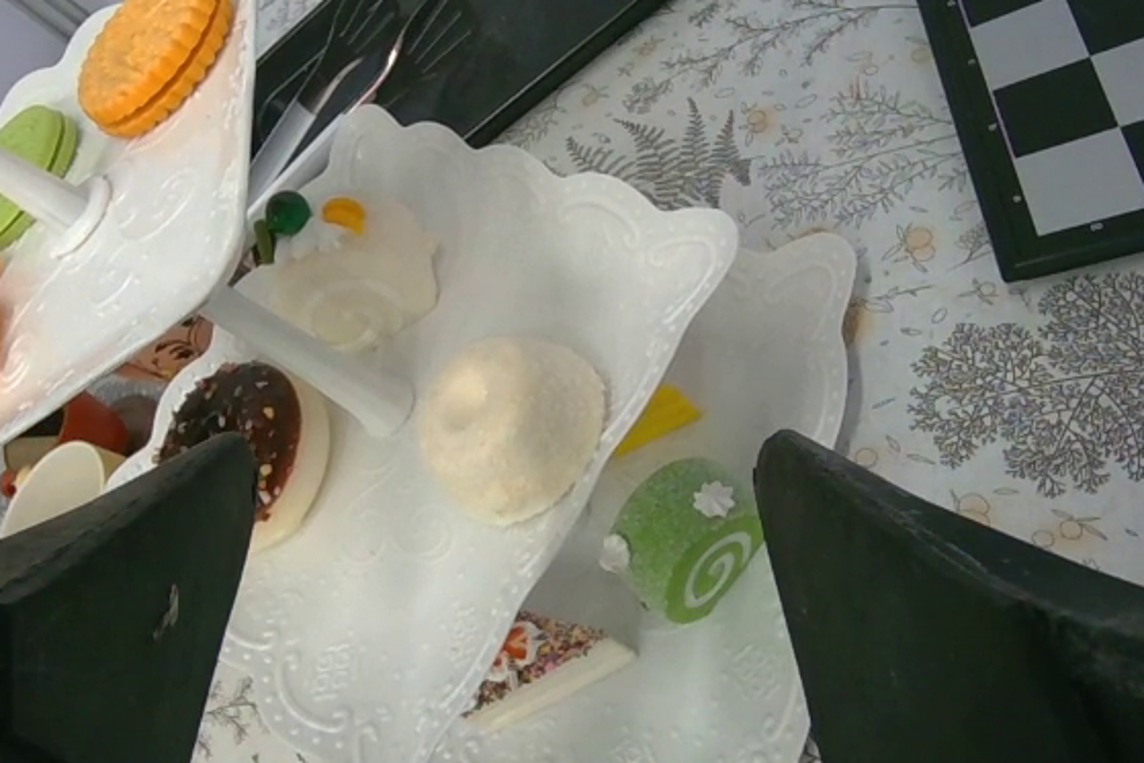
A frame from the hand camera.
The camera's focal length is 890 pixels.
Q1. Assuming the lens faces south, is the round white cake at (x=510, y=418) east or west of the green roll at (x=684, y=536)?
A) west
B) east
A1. B) east

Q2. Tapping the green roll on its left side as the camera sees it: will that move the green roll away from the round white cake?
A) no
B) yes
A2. B) yes

